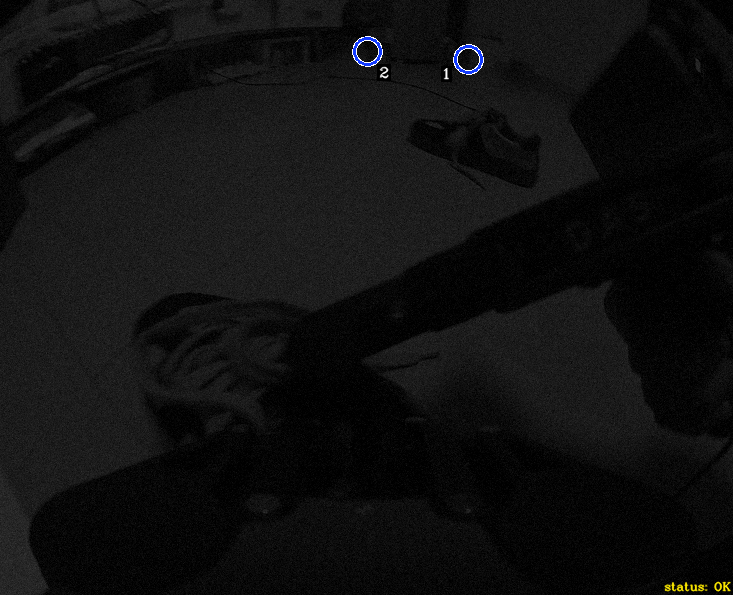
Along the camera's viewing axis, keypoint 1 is two hundred fifty-seven centimetres out.
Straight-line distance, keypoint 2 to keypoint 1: one hundred ninety-five centimetres.
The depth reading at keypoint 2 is one hundred forty-two centimetres.
